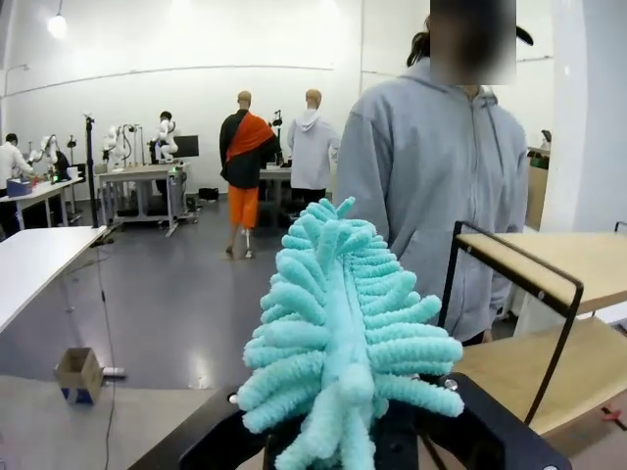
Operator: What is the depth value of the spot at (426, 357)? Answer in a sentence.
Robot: It's about 3 inches away.
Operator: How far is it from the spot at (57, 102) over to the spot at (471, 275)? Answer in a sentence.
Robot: They're about 273 inches apart.
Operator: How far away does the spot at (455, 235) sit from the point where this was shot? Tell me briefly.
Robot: Close to 17 inches.
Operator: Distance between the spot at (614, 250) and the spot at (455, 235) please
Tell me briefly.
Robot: ~10 inches
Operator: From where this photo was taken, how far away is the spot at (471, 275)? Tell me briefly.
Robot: About 28 inches from the camera.
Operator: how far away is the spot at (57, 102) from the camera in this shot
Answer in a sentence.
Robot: That's 191 inches.
